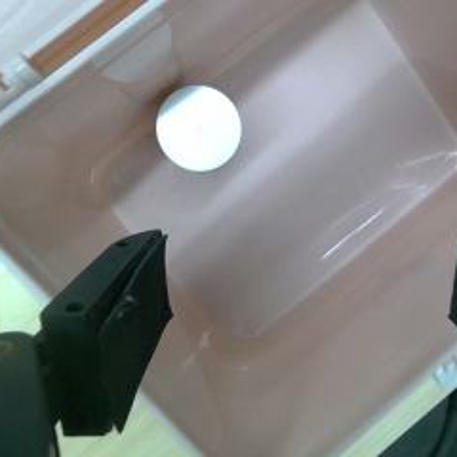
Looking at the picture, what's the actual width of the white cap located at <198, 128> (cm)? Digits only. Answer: 3.9
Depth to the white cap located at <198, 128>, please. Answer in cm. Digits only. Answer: 19.6
